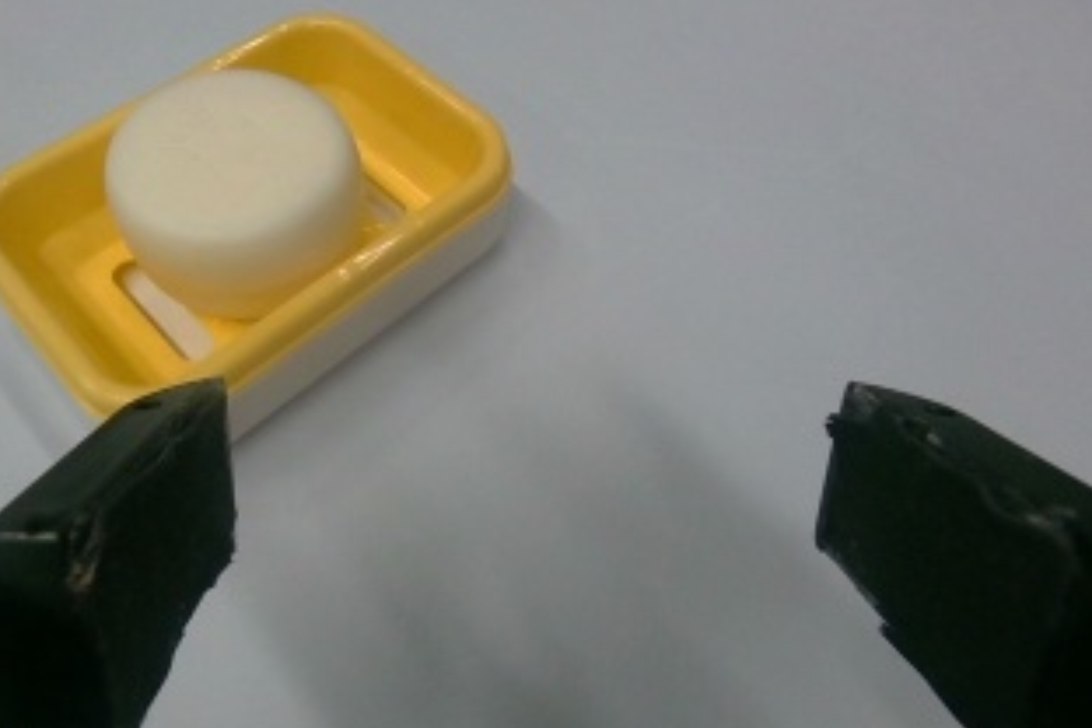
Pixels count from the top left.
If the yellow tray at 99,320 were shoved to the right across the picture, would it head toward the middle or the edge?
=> the middle
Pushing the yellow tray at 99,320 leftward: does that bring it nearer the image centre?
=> no
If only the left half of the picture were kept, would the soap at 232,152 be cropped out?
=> no
